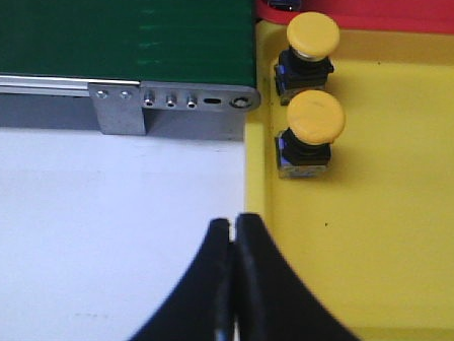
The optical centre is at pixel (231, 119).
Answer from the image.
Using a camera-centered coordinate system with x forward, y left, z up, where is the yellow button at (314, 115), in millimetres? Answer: (316, -52, 2)
